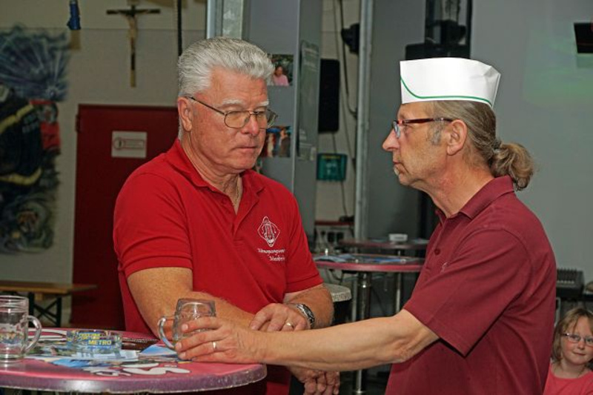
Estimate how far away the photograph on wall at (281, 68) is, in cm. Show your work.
Edge pixels: (281, 54), (281, 86)
Physical size ≈ 20.0 cm
Apparent size = 86 − 54 = 32 px
Focal length ≈ 1030 px
Distance from the camera = focal length × physical size ÷ apparent size = 1030 × 20.0 ÷ 32 = 643.8 cm
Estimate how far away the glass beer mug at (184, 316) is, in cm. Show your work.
Edge pixels: (163, 343), (213, 301)
Physical size ≈ 14.2 cm
Apparent size = √((213 − 163)² + (343 − 301)²) = 65 px
Distance from the camera = focal length × physical size ÷ apparent size = 1030 × 14.2 ÷ 65 = 225.0 cm
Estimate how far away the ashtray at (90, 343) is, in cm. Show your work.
Edge pixels: (66, 342), (121, 342)
Physical size ≈ 12.1 cm
Apparent size = 121 − 66 = 55 px
Distance from the camera = focal length × physical size ÷ apparent size = 1030 × 12.1 ÷ 55 = 226.6 cm
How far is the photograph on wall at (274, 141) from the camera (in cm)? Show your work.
Edge pixels: (275, 125), (275, 157)
Physical size ≈ 20.0 cm
Apparent size = 157 − 125 = 32 px
Distance from the camera = focal length × physical size ÷ apparent size = 1030 × 20.0 ÷ 32 = 643.8 cm
